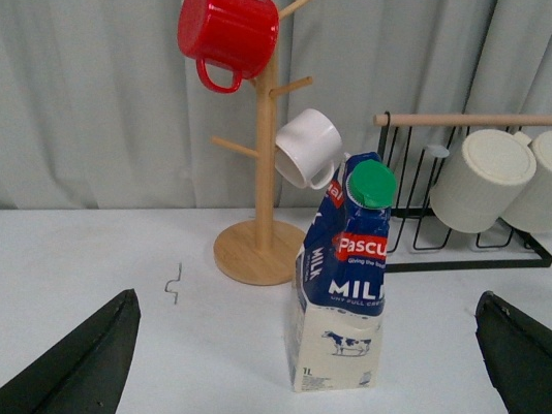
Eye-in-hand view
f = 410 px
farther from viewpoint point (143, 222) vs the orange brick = not in frame
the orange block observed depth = not in view
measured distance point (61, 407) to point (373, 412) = 336 mm
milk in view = yes
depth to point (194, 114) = 507 mm
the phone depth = no phone in this image
